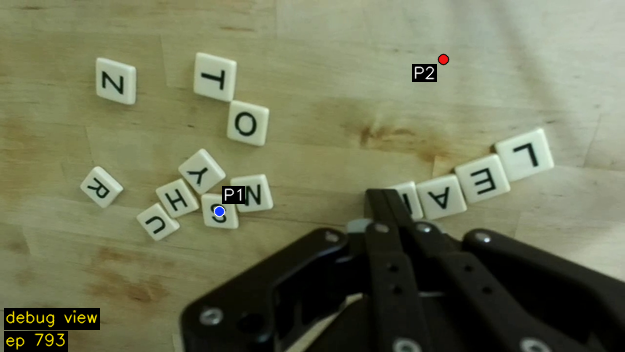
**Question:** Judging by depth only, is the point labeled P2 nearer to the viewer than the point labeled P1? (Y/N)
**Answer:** Y.

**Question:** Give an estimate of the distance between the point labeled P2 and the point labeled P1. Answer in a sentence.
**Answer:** The straight-line distance between the point labeled P2 and the point labeled P1 is 13.1 centimeters.

